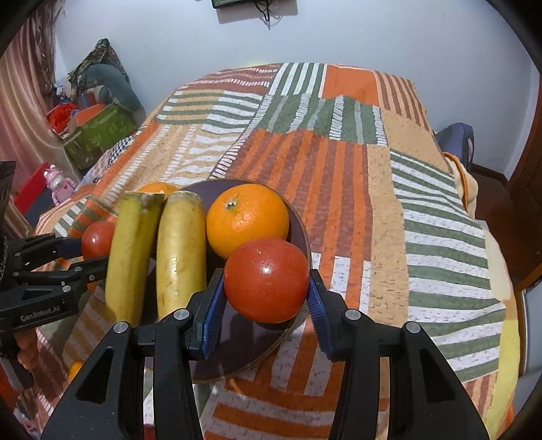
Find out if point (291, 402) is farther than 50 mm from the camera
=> yes
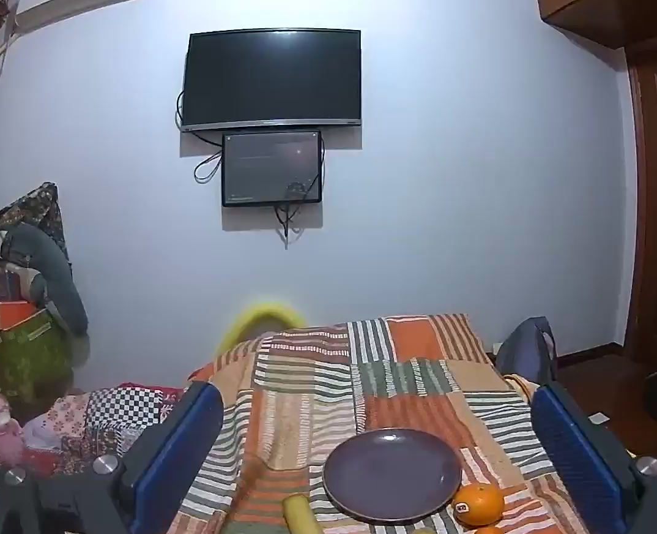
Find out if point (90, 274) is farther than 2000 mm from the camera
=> no
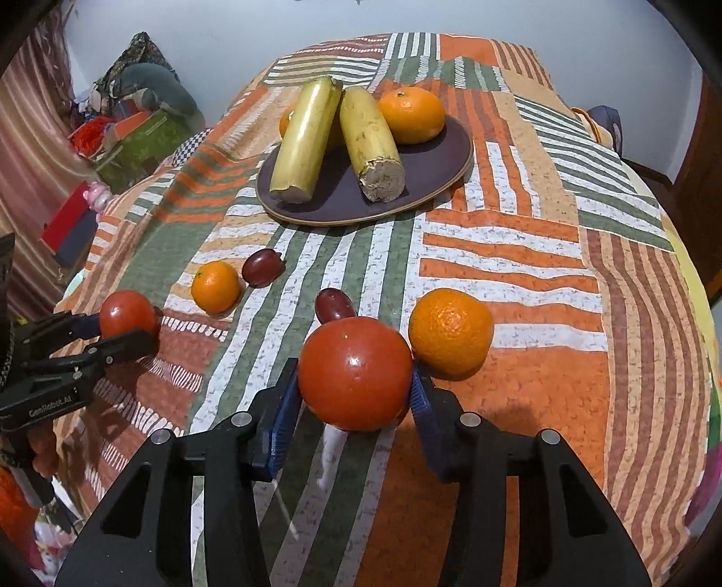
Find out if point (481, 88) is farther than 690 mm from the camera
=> no
